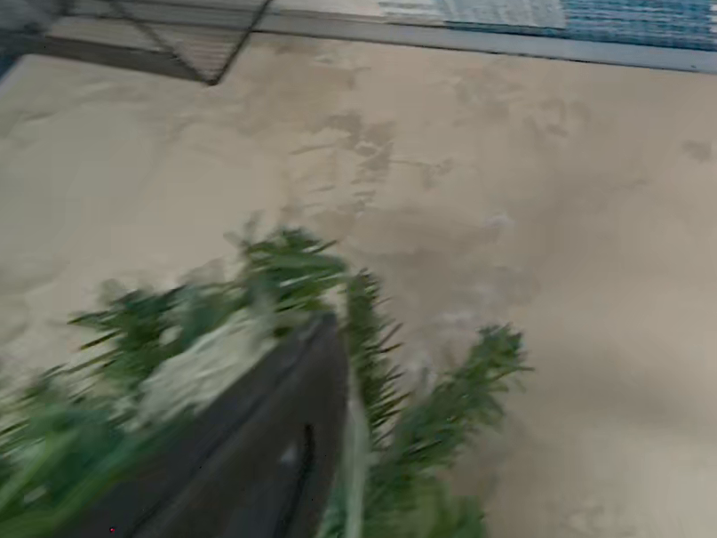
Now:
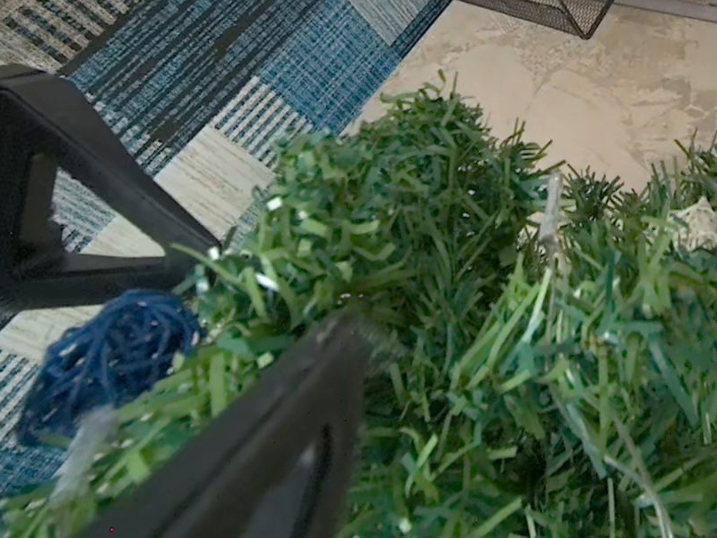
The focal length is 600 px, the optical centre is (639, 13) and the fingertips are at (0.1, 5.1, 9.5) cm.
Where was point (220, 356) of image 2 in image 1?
out of view
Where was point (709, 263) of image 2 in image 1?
[152, 445]
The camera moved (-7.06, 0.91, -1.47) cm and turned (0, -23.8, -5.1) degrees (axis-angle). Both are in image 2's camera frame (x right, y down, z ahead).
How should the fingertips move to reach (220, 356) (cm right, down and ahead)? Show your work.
Match in image 1: out of view, so can't triangulate
Depth ~ 12.9 cm
Right of the camera ~ -9.0 cm
Down from the camera ~ 6.9 cm
Offset = (right, down, depth) - fingertips = (-9.0, 6.9, 12.9) - (0.1, 5.1, 9.5) = (-9.1, 1.8, 3.4) cm
Between the fingers? no
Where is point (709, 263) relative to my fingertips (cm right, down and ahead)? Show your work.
Match in image 1: (152, 445)
Lens distortion: small
With the camera's turn undone = (152, 445) rotated by (0, 23.8, 5.1) degrees = (448, 331)
Parallax in x = 448 - 709 = -261 px
Pixels from centre = 448 - 639 = -191 px
Depth = (focal length * move right - pixels from centre * move ahead) / parallax = (600 * (-7.06) - (-191) * (-1.47)) / (-261) = (-4236 - 280.77) / (-261) = -4516.77 / (-261) = 17.3 cm
Right of the camera ~ 2.0 cm
Down from the camera ~ 6.7 cm
Offset = (right, down, depth) - fingertips = (2.0, 6.7, 17.3) - (0.1, 5.1, 9.5) = (1.9, 1.6, 7.8) cm
Between the fingers? no
